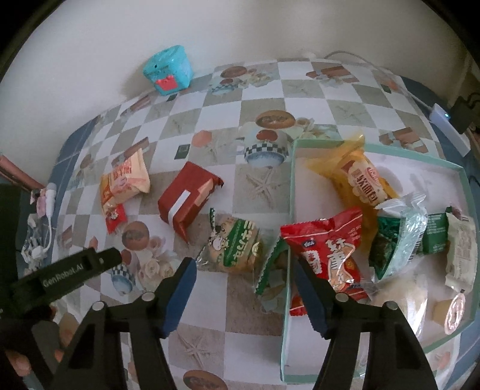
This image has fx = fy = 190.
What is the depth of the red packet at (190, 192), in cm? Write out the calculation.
Physical span ≈ 7.0 cm
Endpoints: (170, 225), (205, 169)
Span in pixels = √((205 − 170)² + (225 − 169)²) = 66 px
Distance = focal length × physical span ÷ span in pixels = 190 × 7.0 ÷ 66 = 20.2 cm
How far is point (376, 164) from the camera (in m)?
0.175
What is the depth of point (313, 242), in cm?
12.8
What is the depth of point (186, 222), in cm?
18.5
